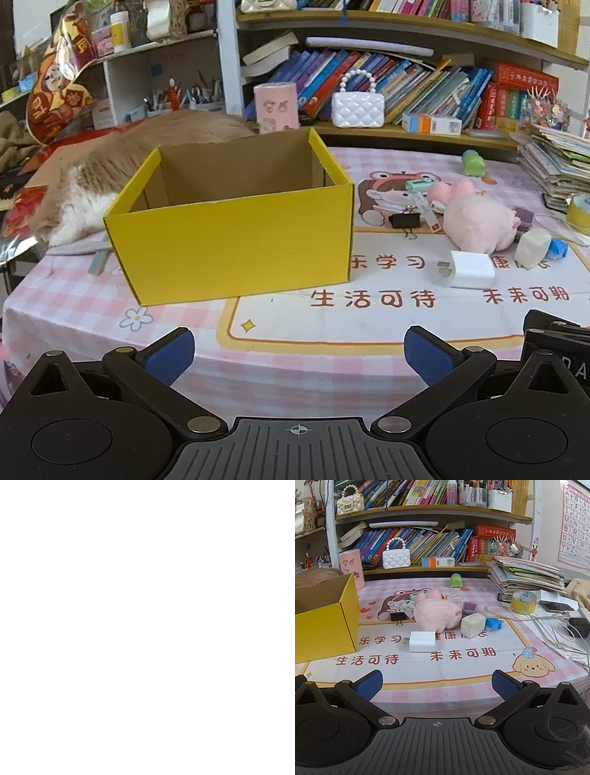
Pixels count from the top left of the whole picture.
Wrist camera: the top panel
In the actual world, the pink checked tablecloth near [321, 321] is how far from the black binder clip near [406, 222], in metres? 0.207 metres
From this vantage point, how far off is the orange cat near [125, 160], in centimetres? 51.5 centimetres
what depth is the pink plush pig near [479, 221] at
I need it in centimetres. 33.9 centimetres
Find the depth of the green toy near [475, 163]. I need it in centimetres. 57.8 centimetres
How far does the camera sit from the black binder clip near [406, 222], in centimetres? 43.3 centimetres
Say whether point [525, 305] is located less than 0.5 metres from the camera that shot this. Yes
